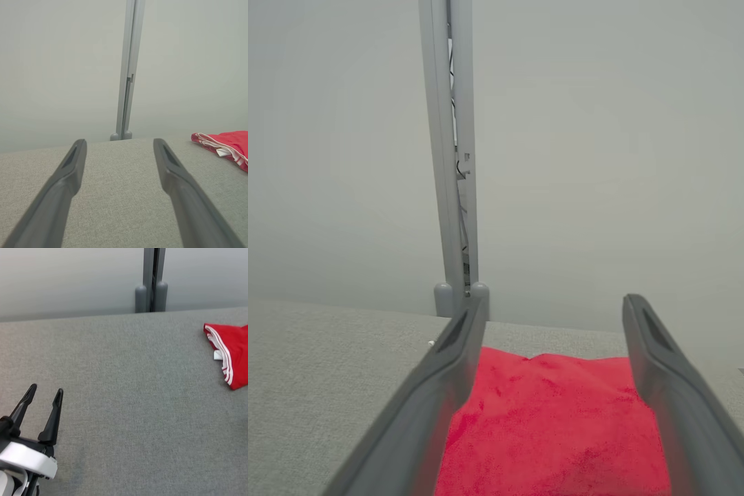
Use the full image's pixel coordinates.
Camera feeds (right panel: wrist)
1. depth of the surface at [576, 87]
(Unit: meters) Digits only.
0.518
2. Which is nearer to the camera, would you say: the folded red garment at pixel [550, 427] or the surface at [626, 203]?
folded red garment at pixel [550, 427]
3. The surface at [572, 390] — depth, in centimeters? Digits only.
26.6
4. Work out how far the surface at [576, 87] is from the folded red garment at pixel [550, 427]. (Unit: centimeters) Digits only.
47.6
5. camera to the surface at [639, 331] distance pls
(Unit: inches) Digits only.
3.2
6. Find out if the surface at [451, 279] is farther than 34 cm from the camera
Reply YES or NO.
YES
